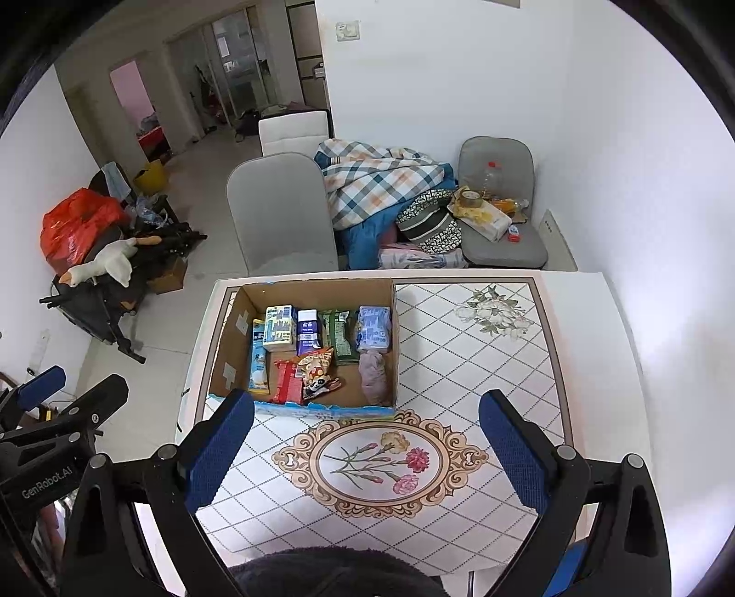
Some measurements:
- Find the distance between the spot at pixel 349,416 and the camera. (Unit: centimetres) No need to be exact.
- 46 cm.
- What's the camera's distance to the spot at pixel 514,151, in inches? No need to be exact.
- 38 in.
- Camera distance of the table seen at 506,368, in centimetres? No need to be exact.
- 52 cm.
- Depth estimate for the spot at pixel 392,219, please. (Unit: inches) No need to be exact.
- Around 41 in.
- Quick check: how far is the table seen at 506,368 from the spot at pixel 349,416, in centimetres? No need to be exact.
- It comes to 33 cm.
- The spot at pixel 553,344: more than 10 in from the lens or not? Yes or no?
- yes
